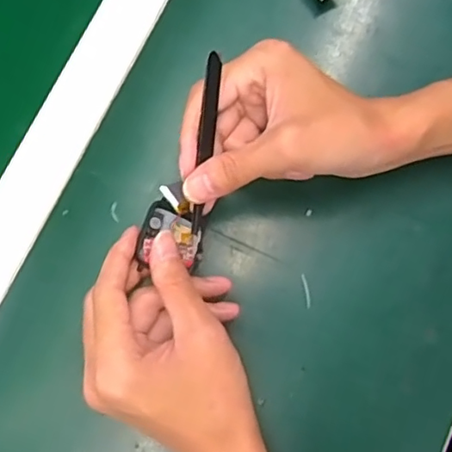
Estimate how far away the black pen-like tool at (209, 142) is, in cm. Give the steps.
Edge pixels: (216, 53), (194, 234)
Real size across the view ≈ 10.7 cm
Size in pixels = √((216 - 194)² + (234 - 53)²) = 182 px
Focal length ≈ 570 px
Depth = focal length · real size / size in pixels = 570 · 10.7 / 182 = 33.5 cm
